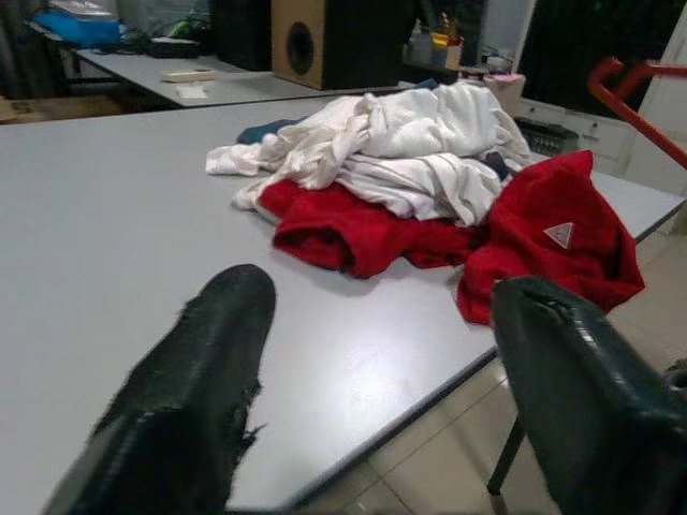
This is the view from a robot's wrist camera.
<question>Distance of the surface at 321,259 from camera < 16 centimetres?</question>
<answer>no</answer>
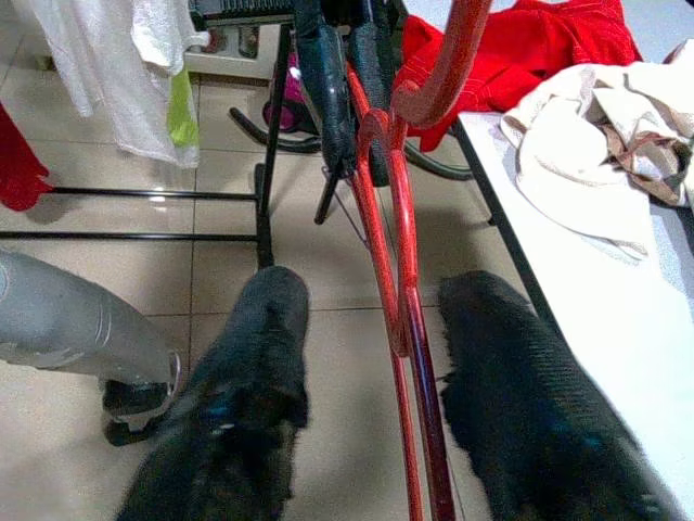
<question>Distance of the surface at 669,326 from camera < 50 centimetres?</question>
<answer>yes</answer>
